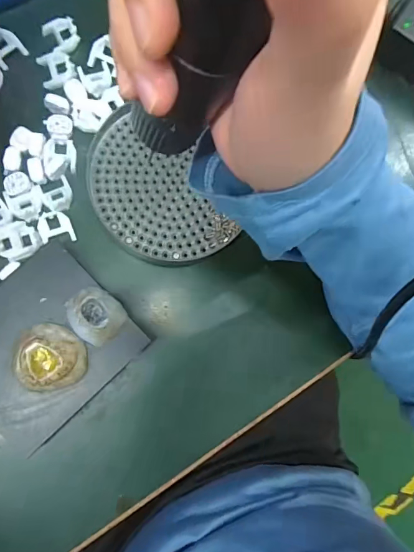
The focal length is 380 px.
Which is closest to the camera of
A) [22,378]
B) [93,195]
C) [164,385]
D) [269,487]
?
[22,378]

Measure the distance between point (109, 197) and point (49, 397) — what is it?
13.7cm

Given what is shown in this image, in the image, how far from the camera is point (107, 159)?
0.876ft

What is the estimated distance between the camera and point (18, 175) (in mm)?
255

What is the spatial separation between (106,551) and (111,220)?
340mm

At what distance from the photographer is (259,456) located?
0.414 m

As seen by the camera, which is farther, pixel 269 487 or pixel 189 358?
pixel 269 487

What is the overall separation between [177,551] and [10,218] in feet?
0.998

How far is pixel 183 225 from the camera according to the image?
10.64 inches

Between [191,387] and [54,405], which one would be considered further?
[191,387]

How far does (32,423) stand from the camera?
224 mm

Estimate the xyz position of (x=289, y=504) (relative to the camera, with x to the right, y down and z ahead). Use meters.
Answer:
(0.075, 0.209, 0.341)

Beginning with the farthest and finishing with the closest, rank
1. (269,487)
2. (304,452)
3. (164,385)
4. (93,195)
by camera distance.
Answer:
(304,452) > (269,487) > (164,385) > (93,195)

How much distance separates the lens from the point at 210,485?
1.236ft

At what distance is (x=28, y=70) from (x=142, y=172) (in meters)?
0.111

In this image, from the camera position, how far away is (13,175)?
25.5 cm

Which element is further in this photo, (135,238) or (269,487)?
(269,487)

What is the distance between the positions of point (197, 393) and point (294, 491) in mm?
154

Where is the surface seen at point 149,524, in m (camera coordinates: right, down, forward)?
(-0.057, 0.244, 0.359)

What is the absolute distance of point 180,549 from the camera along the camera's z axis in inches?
12.49

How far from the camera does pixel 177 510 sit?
0.356 meters

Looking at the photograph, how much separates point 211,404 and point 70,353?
13.6cm

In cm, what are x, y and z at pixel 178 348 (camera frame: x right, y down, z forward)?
(-2.2, 5.4, 28.2)
